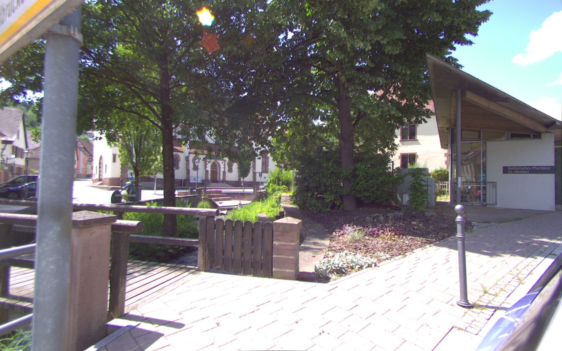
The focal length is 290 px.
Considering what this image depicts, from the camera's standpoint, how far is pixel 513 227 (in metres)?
7.43

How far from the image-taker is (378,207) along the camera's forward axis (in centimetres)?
1110

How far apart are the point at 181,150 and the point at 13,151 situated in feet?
79.2

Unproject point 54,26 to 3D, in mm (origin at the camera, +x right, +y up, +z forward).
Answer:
(-996, 627, 1300)

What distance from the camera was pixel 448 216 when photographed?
899 cm

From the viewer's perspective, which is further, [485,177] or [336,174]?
[485,177]

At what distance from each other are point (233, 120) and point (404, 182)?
285 inches

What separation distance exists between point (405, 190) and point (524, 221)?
354 cm

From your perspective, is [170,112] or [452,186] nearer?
[170,112]

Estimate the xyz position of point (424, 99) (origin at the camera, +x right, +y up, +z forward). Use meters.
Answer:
(6.83, 3.23, 13.43)

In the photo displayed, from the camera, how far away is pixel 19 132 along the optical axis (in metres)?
45.4

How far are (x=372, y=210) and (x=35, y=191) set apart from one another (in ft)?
86.6

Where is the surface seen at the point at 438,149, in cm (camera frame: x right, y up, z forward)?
(1636, 224, 2956)

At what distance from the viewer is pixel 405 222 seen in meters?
7.97

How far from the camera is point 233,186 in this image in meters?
60.4

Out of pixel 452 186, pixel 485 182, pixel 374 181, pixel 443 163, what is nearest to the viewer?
pixel 374 181

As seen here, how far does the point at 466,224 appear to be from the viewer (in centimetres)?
760

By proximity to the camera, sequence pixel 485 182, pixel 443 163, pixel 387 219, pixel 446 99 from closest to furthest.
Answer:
pixel 387 219 → pixel 446 99 → pixel 485 182 → pixel 443 163

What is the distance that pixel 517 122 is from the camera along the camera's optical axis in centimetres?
1202

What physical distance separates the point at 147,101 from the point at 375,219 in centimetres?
1111

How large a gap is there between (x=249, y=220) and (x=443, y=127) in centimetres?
1211

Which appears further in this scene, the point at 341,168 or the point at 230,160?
the point at 230,160

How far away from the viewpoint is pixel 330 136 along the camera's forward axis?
16433 mm
